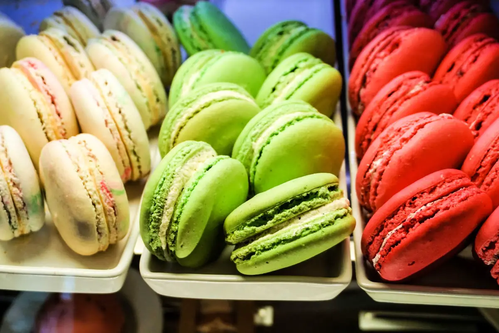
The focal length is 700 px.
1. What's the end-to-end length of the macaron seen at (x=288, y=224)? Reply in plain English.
Roughly 0.044 metres at its longest.
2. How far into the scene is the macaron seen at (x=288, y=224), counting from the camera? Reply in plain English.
It's about 0.238 metres away.
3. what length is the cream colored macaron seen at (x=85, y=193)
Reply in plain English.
Probably 0.042 metres.
